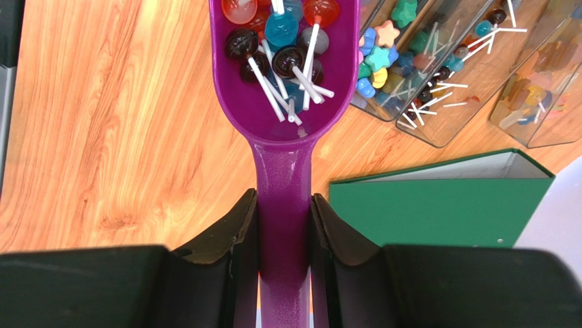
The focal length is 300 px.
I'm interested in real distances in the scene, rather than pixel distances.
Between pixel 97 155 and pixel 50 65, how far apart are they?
0.092m

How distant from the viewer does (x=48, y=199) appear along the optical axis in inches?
12.43

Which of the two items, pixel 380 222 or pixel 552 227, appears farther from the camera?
pixel 552 227

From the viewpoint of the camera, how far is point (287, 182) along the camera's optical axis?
114 mm

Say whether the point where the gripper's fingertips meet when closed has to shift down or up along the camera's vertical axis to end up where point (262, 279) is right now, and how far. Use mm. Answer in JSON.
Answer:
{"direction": "down", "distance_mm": 31}

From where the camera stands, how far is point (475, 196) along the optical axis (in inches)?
15.18

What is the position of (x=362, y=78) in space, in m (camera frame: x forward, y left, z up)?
(0.290, -0.074, 0.083)

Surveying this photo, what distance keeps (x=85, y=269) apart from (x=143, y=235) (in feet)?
1.276

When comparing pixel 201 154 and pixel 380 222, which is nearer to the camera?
pixel 201 154

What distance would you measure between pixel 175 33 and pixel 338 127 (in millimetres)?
191

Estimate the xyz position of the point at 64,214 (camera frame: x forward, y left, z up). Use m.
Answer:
(0.331, 0.253, -0.059)

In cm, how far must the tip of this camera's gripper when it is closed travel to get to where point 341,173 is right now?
24.6

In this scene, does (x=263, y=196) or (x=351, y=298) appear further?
(x=263, y=196)

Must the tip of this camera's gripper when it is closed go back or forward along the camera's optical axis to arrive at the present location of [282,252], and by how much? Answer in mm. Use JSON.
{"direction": "back", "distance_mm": 31}

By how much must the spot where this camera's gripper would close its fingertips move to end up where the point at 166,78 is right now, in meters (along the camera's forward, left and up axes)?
(0.117, 0.109, 0.093)

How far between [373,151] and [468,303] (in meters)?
0.355

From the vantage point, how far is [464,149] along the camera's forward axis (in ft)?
1.339

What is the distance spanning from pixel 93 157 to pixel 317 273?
11.63 inches

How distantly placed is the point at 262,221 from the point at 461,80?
1.063ft

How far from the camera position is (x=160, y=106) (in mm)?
281

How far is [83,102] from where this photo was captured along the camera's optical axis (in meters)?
0.263

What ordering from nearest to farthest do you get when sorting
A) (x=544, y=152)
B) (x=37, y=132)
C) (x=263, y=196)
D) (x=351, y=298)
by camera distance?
(x=351, y=298) < (x=263, y=196) < (x=37, y=132) < (x=544, y=152)

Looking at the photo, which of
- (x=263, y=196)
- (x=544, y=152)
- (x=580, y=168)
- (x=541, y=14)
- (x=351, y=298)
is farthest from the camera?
(x=580, y=168)

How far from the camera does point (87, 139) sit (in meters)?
0.285

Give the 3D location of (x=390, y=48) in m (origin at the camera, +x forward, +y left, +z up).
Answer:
(0.276, -0.097, 0.107)

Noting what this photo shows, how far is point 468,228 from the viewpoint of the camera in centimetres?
41.9

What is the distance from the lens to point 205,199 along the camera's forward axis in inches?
14.28
